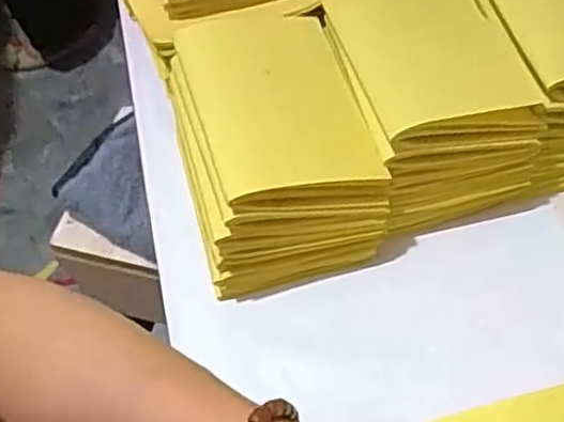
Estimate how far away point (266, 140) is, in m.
0.48
